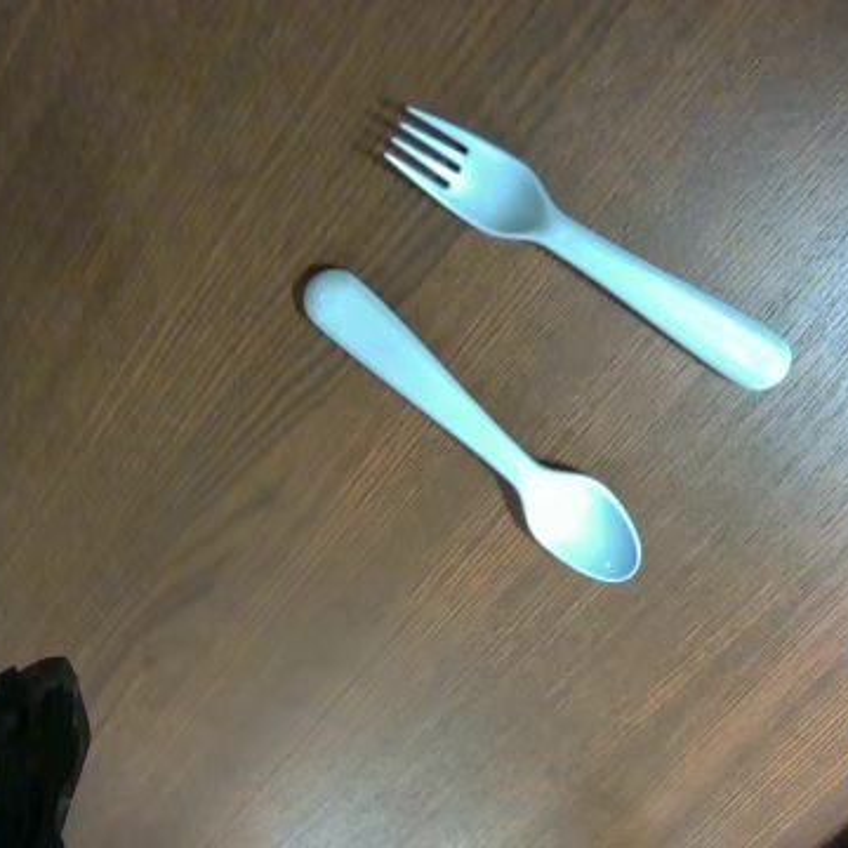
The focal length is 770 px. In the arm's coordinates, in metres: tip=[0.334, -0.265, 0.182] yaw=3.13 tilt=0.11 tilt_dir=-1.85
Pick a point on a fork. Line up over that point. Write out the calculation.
Fork: pixel (484, 184)
Going straight down, the gripper lands at: (440, 348)
Offset right in the picture: about 0.014 m
Offset up in the picture: about 0.057 m
Picture right, in the arm's axes = (cos(yaw), sin(yaw)) = (cos(3.13), sin(3.13)) = (-1.000, 0.012)
Picture up, in the arm's axes = (-sin(yaw), cos(yaw)) = (-0.012, -1.000)
Move = offset right * picture right + offset up * picture up = 0.014 * (-1.000, 0.012) + 0.057 * (-0.012, -1.000) = (-0.015, -0.057) m
Goal = tip + move = (0.334, -0.265) + (-0.015, -0.057) = (0.319, -0.322) m
Length of the move = sqrt((-0.015)^2 + (-0.057)^2) = 0.059 m
Lined up already (within 0.02 m)? 0.059 >= 0.02, so no
